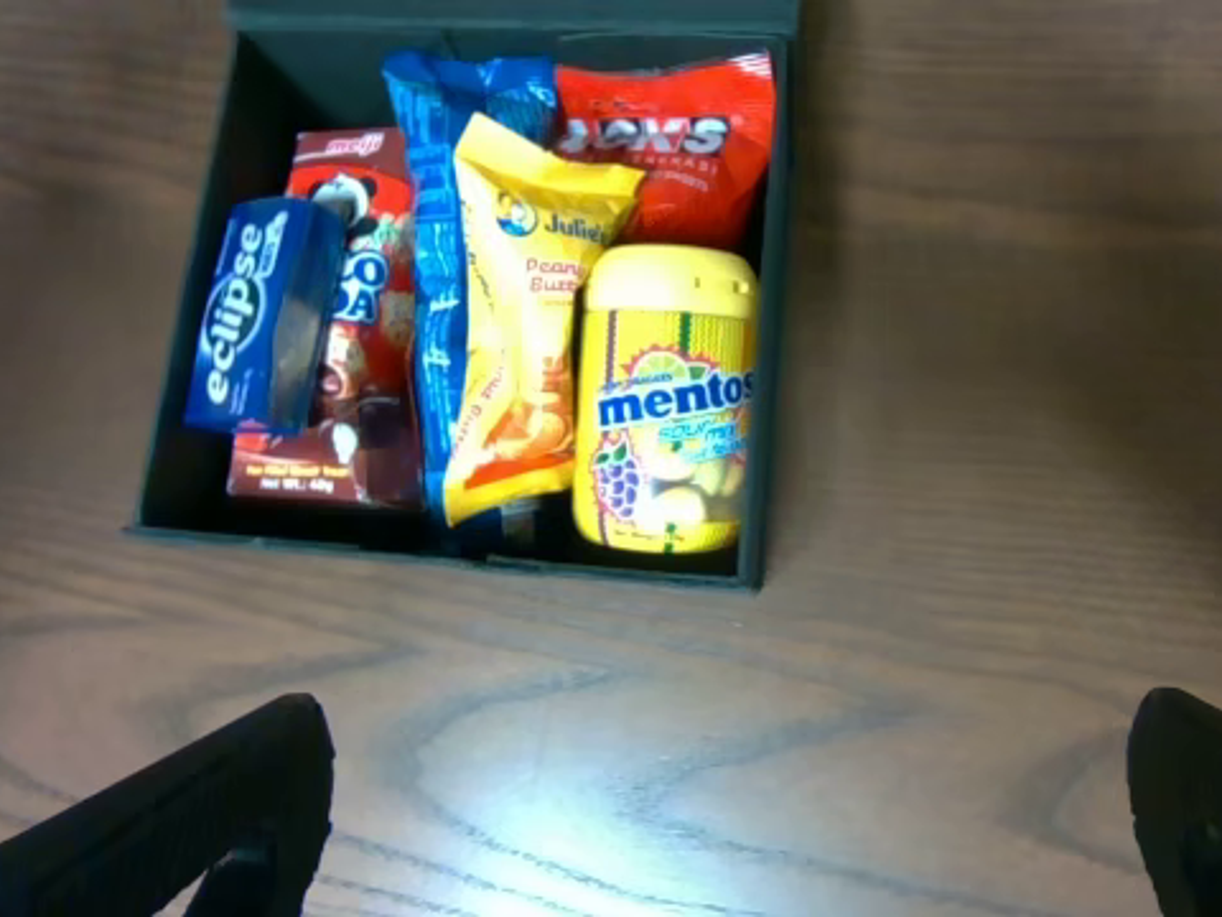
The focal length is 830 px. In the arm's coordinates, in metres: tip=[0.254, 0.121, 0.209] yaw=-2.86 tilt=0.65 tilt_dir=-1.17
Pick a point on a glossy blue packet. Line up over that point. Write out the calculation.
Glossy blue packet: at (271, 304)
Where the gripper would land: (773, 672)
Gap right in the image ≈ -0.156 m
Gap up in the image ≈ 0.116 m
Image right, in the arm's axes = (cos(yaw), sin(yaw)) = (cos(-2.86), sin(-2.86)) = (-0.961, -0.278)
Image up, in the arm's axes = (-sin(yaw), cos(yaw)) = (0.278, -0.961)
Move = gap right × image right + gap up × image up = -0.156 × (-0.961, -0.278) + 0.116 × (0.278, -0.961) = (0.182, -0.068) m
Goal = tip + move = (0.254, 0.121) + (0.182, -0.068) = (0.436, 0.053) m
Length of the move = √(0.182² + (-0.068)²) = 0.194 m
Lined up to begin with (within 0.02 m)? 0.194 ≥ 0.02, so no
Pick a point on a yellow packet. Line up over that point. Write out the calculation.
Yellow packet: at (548, 205)
Where the gripper would land: (773, 672)
Gap right in the image ≈ -0.064 m
Gap up in the image ≈ 0.140 m
Image right, in the arm's axes = (cos(yaw), sin(yaw)) = (cos(-2.86), sin(-2.86)) = (-0.961, -0.278)
Image up, in the arm's axes = (-sin(yaw), cos(yaw)) = (0.278, -0.961)
Move = gap right × image right + gap up × image up = -0.064 × (-0.961, -0.278) + 0.140 × (0.278, -0.961) = (0.100, -0.117) m
Goal = tip + move = (0.254, 0.121) + (0.100, -0.117) = (0.354, 0.004) m
Length of the move = √(0.100² + (-0.117)²) = 0.154 m
Lined up to begin with (within 0.02 m)? 0.154 ≥ 0.02, so no
